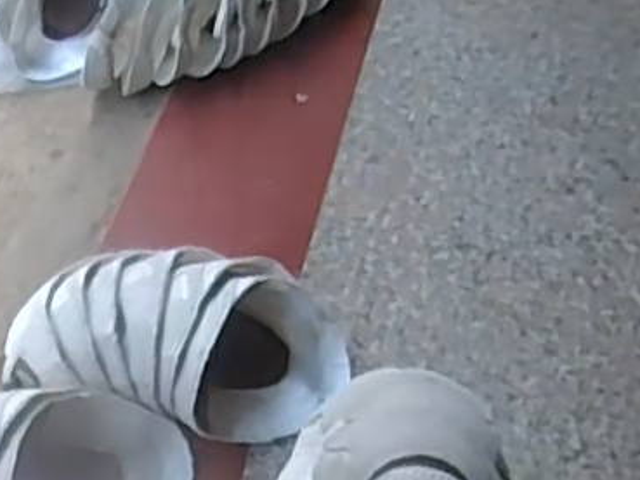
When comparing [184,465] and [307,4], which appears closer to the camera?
[184,465]

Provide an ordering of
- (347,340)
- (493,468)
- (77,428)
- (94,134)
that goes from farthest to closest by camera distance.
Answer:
(94,134), (347,340), (77,428), (493,468)

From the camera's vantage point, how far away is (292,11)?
1.27m

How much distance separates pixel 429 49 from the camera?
1.34 meters

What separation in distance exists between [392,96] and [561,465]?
491 millimetres

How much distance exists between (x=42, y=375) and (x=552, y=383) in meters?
0.51

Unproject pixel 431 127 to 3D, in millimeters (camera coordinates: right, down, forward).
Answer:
(134, -140, 1254)

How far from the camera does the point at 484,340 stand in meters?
1.08

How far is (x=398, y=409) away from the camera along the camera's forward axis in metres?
0.53

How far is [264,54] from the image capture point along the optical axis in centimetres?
126.2

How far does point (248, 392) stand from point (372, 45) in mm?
559

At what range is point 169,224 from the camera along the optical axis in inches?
43.15

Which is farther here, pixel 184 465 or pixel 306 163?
pixel 306 163

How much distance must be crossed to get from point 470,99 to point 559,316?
1.052ft

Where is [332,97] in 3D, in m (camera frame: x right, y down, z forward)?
(0.014, -0.179, 1.255)

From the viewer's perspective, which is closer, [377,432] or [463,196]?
[377,432]

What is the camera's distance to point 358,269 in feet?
3.65

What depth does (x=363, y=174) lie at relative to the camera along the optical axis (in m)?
1.19

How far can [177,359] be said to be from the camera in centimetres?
88.7

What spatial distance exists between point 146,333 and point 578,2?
86.8 cm

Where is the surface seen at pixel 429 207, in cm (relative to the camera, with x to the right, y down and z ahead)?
(12.4, -3.9, 118.1)

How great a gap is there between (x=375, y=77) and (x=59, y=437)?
63.7 centimetres

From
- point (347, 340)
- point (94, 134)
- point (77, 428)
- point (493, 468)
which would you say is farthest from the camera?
point (94, 134)
